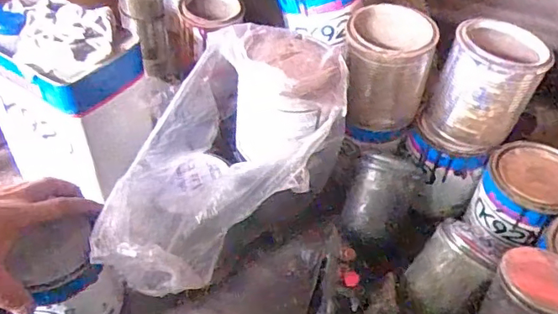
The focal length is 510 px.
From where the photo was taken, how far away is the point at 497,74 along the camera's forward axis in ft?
1.709

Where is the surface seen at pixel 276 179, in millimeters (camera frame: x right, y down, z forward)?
(-3, 21, 480)

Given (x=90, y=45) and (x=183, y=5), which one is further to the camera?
(x=183, y=5)

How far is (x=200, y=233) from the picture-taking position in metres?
0.467

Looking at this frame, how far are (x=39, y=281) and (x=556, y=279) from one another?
0.459m

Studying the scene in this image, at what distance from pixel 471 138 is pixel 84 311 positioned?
0.450 meters

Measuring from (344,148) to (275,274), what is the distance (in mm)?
179

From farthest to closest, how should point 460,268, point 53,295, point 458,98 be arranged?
point 458,98 → point 460,268 → point 53,295

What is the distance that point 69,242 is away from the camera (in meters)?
0.466

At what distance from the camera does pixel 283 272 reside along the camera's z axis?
62.3 centimetres

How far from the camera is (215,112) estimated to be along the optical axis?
0.609 meters

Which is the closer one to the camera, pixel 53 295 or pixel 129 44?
pixel 53 295

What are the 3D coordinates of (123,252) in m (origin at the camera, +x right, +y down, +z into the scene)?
(-0.125, 0.077, 0.413)

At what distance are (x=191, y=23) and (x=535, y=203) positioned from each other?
16.41 inches

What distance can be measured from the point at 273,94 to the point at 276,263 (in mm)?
246

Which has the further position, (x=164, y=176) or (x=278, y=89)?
(x=164, y=176)

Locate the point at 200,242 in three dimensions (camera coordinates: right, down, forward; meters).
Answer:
(-0.071, 0.078, 0.465)

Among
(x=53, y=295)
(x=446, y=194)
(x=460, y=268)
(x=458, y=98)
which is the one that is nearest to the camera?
(x=53, y=295)

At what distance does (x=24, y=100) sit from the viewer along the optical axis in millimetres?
530

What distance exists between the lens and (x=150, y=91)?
1.617ft

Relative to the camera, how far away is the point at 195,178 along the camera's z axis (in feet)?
1.943

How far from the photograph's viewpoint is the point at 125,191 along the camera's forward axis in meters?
0.484

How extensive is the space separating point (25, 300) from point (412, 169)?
0.413 meters
